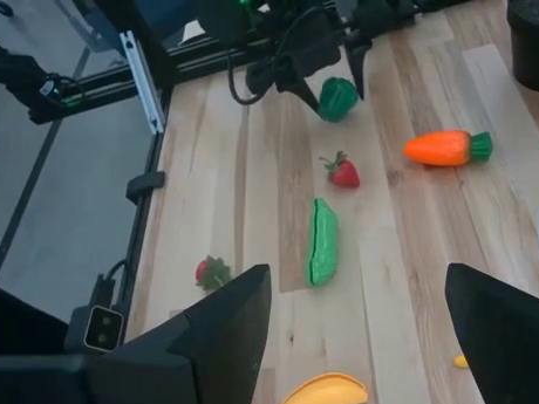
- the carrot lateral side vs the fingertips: right
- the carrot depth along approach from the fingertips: 31 cm
